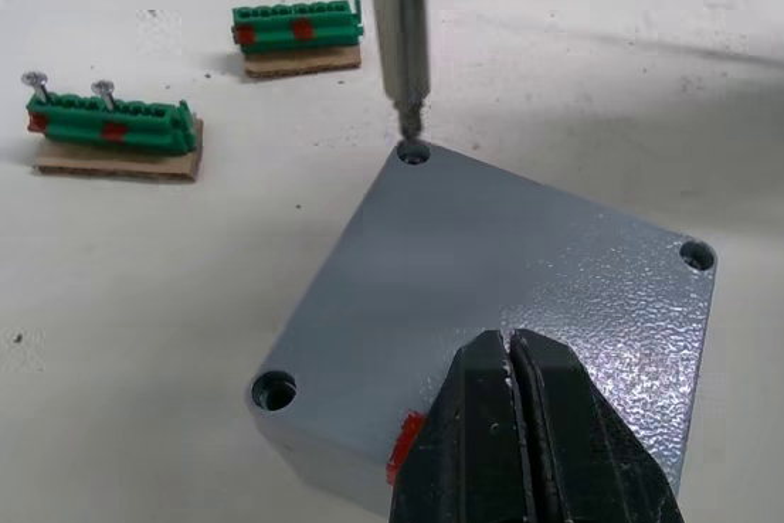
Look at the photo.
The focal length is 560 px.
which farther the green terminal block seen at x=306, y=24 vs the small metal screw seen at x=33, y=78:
The green terminal block.
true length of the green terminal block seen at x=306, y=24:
48 millimeters.
